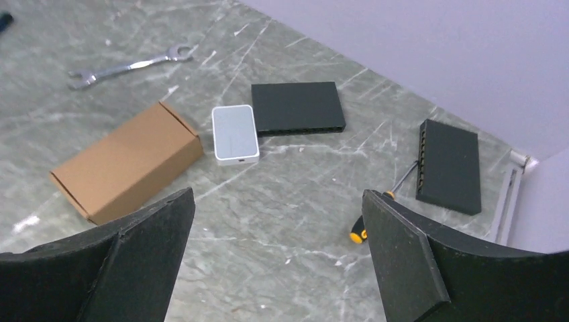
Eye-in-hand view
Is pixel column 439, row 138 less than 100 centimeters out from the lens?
Yes.
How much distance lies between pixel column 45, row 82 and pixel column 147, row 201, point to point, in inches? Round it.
12 inches.
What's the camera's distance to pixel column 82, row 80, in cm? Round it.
52 centimeters.
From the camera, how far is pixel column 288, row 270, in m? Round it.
0.42 meters.
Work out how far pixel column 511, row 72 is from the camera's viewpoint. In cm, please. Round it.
47 centimeters.
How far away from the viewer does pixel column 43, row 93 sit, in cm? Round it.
50 centimeters.
